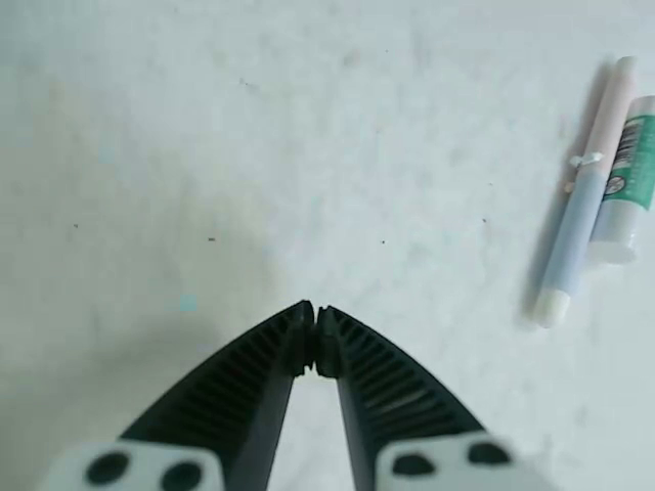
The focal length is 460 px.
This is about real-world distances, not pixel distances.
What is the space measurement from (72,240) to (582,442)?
8.11 inches

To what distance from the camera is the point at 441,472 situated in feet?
0.232

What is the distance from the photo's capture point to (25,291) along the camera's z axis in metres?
0.124

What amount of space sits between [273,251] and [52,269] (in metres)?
0.062

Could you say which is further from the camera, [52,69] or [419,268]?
[419,268]

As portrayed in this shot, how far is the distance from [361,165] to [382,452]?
0.110 meters

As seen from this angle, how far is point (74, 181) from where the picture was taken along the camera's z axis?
0.130 m

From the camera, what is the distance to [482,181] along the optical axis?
186 millimetres

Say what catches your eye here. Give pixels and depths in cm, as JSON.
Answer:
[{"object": "pen", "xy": [582, 210], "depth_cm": 19.8}]

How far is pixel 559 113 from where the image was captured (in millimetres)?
205

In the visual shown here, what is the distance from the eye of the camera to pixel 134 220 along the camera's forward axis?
0.444ft

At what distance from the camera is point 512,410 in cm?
18.1

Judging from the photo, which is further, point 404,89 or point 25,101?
point 404,89

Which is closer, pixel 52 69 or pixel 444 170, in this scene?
pixel 52 69

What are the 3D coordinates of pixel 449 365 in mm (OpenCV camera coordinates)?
(42, 45, 172)

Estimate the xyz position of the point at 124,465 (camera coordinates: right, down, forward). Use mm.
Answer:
(-33, 34, 71)

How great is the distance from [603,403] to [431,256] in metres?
0.106

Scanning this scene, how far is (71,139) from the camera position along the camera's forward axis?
131 mm
